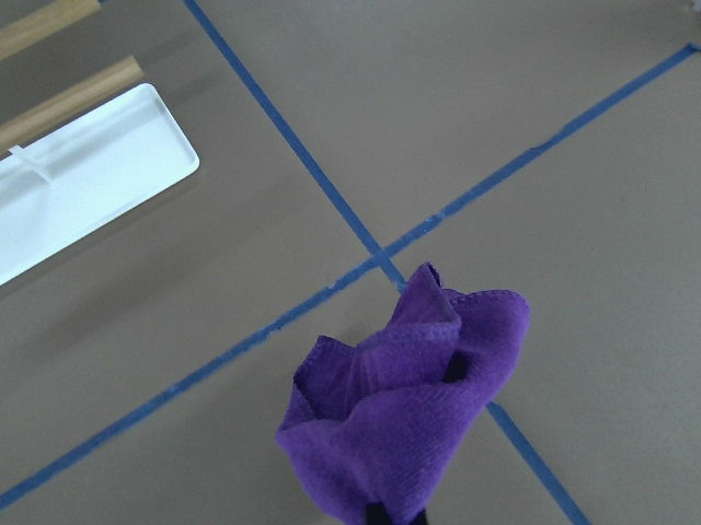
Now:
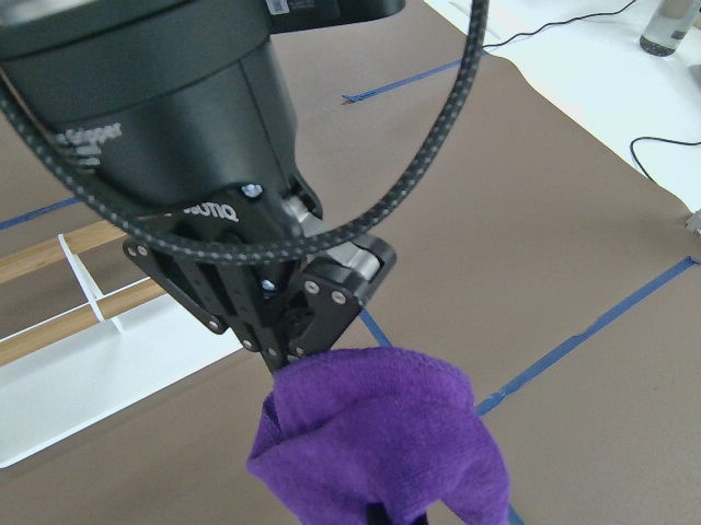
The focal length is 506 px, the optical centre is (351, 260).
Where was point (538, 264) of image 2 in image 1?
[500, 70]
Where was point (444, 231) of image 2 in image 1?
[391, 43]
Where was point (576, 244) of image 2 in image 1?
[550, 42]
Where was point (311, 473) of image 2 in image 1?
moved
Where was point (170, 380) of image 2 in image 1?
[98, 224]
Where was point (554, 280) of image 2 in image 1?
[517, 87]
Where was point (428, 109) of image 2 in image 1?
out of view
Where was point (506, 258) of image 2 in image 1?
[462, 67]
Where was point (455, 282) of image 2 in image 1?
[399, 100]
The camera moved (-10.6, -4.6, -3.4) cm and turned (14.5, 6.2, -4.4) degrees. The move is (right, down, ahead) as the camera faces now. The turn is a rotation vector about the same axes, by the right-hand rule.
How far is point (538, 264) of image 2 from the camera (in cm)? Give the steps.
Same point in image 1: (500, 70)
Lens distortion: small
Without the rotation = (500, 70) rotated by (-14.5, -6.2, 4.4) degrees = (444, 218)
Disparity in x = 444 - 538 = -94 px
Pixels from centre = 444 - 351 = 93 px
Depth = (focal length * move right - pixels from centre * move ahead) / disparity = (506 * (-10.6) - 93 * (-3.4)) / (-94) = (-5363.6 - (-316.2)) / (-94) = -5047.4 / (-94) = 53.7 cm
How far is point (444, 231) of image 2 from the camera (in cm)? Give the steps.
Same point in image 1: (391, 43)
Lens distortion: small
Without the rotation = (391, 43) rotated by (-14.5, -6.2, 4.4) degrees = (346, 184)
Disparity in x = 346 - 444 = -98 px
Pixels from centre = 346 - 351 = -5 px
Depth = (focal length * move right - pixels from centre * move ahead) / disparity = (506 * (-10.6) - (-5) * (-3.4)) / (-98) = (-5363.6 - 17) / (-98) = -5380.6 / (-98) = 54.9 cm
